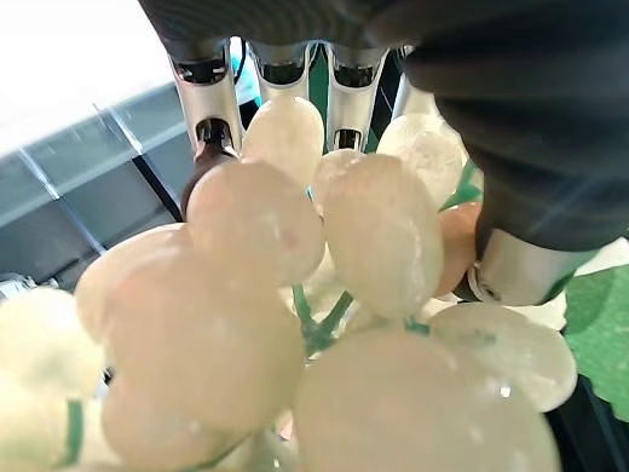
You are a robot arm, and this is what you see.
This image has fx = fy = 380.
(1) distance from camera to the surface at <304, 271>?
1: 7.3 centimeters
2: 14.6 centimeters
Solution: 1: 7.3 centimeters
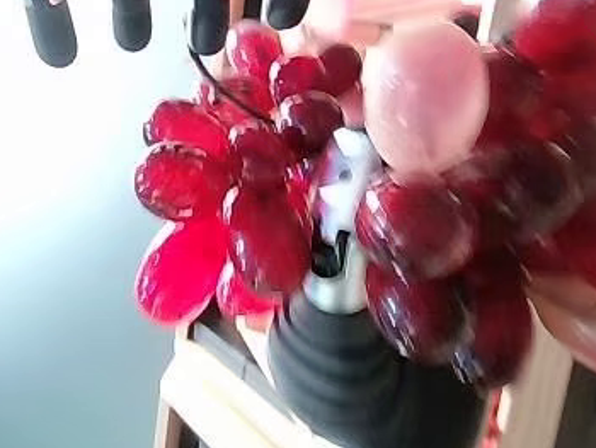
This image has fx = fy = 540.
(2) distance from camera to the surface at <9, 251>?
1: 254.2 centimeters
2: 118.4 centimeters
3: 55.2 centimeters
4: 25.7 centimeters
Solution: 2: 118.4 centimeters
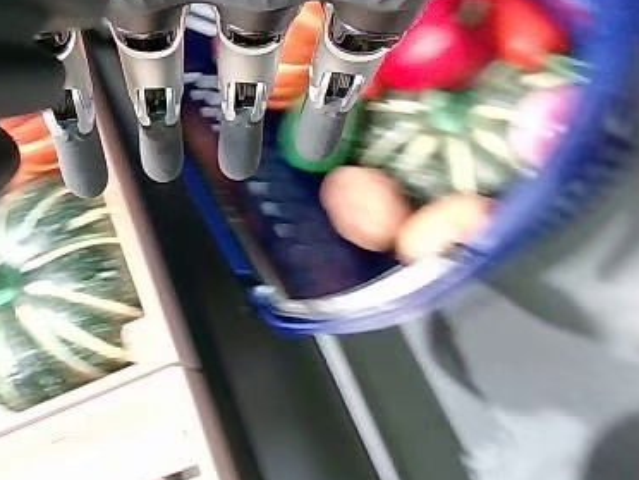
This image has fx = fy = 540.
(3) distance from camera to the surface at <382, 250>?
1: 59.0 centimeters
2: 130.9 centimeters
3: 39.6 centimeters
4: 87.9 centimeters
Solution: 1: 59.0 centimeters
